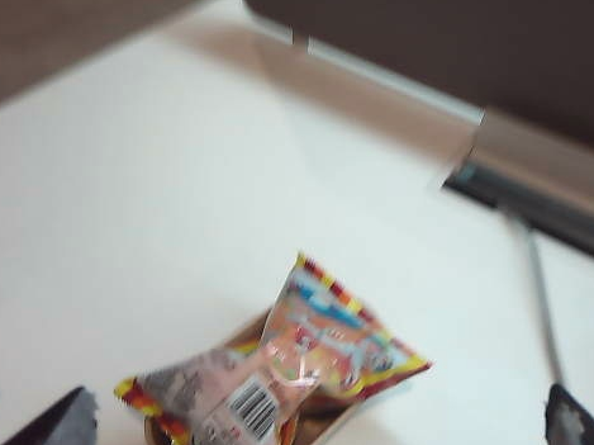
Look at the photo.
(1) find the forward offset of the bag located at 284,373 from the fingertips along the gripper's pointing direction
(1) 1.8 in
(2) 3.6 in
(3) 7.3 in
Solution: (3) 7.3 in
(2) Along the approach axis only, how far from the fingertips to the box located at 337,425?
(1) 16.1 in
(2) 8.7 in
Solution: (2) 8.7 in
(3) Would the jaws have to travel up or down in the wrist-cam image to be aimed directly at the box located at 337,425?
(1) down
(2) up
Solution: (1) down
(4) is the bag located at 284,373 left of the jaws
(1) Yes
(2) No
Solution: (1) Yes
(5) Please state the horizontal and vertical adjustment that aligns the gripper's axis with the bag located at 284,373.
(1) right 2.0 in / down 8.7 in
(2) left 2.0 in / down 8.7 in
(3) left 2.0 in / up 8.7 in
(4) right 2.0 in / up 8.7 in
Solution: (2) left 2.0 in / down 8.7 in
